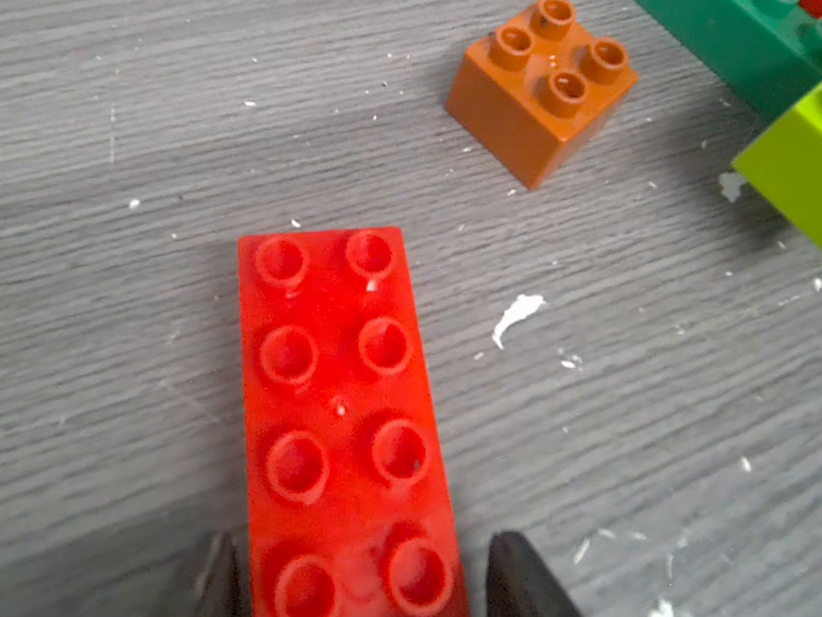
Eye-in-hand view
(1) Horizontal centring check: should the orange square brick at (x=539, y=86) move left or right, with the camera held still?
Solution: left
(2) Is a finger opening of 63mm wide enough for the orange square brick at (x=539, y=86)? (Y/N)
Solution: Y.
